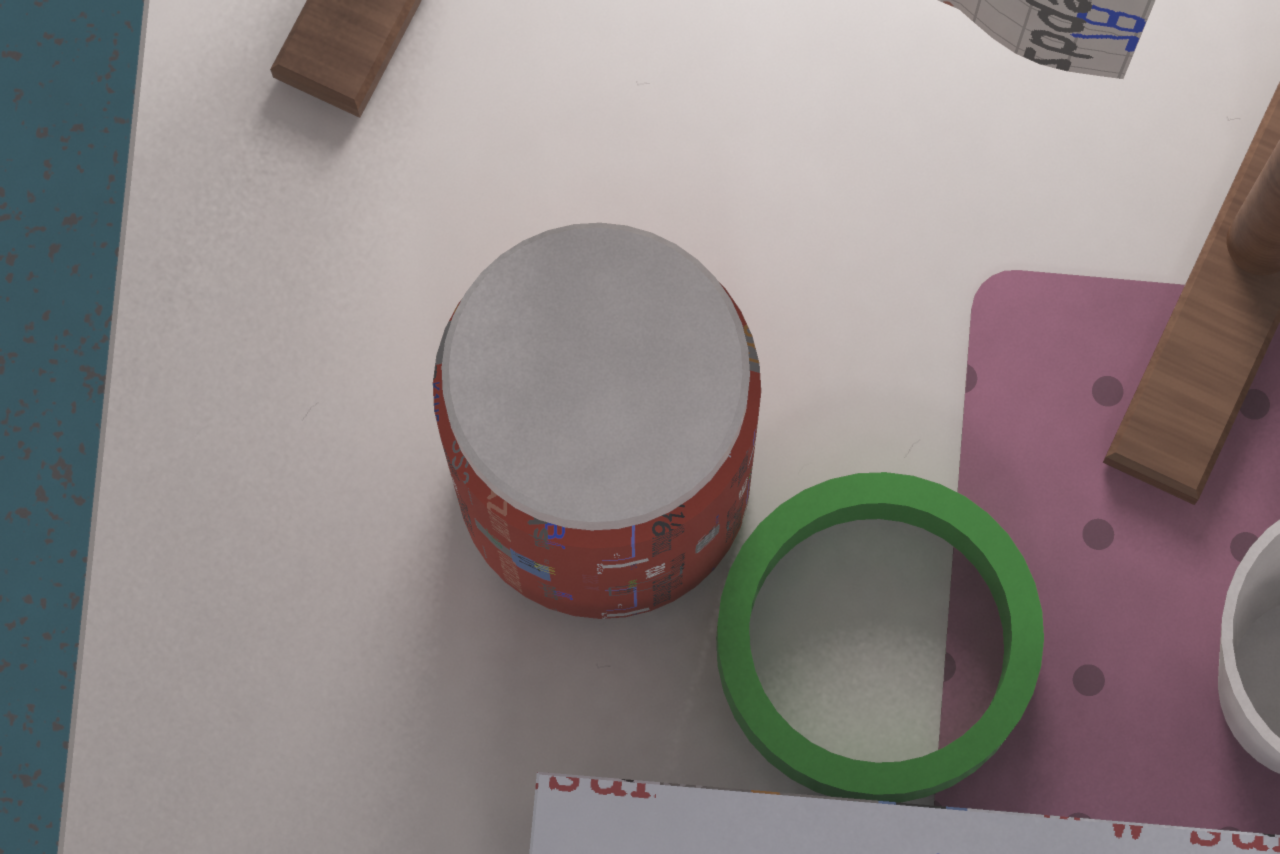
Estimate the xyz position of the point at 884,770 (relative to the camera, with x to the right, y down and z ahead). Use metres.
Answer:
(0.070, 0.098, 0.996)

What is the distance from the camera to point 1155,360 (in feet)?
3.40

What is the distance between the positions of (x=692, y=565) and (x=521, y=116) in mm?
164

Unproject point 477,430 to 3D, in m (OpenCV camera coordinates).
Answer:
(-0.042, 0.001, 0.906)

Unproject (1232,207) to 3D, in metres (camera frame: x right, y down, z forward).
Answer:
(0.178, -0.066, 1.045)

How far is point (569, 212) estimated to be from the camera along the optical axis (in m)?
1.06

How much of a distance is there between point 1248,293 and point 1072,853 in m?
0.20

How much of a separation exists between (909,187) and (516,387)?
0.662 ft

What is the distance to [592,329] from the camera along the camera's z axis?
2.992 ft

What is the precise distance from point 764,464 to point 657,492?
145 millimetres

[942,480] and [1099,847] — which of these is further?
[942,480]

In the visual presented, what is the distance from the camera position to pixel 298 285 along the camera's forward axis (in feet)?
3.47

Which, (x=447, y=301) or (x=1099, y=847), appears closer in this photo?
(x=1099, y=847)

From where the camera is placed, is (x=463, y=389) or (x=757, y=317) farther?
(x=757, y=317)

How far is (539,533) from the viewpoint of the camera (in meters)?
0.92

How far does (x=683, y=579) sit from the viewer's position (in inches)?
39.48

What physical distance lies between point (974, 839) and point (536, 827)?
0.12 m

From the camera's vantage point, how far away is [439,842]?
1.02 meters

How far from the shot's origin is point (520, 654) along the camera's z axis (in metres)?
1.03

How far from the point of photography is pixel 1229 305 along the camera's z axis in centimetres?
103.9

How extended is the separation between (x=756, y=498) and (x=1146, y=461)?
0.12 metres
